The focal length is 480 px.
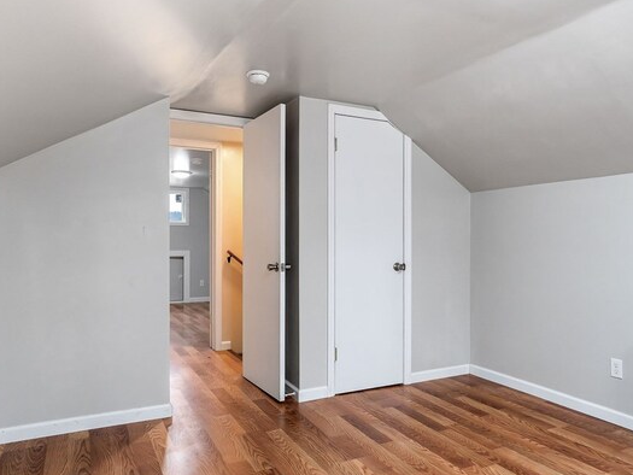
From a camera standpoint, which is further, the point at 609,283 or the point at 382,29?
the point at 609,283

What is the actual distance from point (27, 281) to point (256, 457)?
1.59 meters

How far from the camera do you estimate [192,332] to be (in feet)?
19.1

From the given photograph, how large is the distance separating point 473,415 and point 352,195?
168 cm

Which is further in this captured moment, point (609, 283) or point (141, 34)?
point (609, 283)

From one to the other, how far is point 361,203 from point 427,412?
1.51 metres

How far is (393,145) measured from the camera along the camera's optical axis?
3.66m

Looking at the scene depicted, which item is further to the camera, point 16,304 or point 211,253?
point 211,253

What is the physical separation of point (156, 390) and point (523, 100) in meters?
2.79

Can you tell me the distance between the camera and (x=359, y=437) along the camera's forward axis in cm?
268

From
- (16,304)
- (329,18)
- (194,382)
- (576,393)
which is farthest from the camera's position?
(194,382)

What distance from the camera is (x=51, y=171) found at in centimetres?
271

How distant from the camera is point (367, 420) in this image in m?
2.94

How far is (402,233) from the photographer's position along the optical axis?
3.70 meters

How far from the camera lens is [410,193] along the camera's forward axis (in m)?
3.73

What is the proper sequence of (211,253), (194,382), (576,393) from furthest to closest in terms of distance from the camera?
(211,253), (194,382), (576,393)

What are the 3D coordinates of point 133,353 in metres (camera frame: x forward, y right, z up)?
(2.87, -1.11, -0.70)

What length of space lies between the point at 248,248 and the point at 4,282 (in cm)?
164

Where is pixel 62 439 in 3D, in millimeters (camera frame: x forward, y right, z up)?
(2626, -1408, -1118)

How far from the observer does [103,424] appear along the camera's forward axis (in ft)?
9.11

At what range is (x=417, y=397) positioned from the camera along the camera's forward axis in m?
3.38

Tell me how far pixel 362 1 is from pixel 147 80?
3.56 feet

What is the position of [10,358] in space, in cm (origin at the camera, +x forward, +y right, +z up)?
(260, -168, -66)
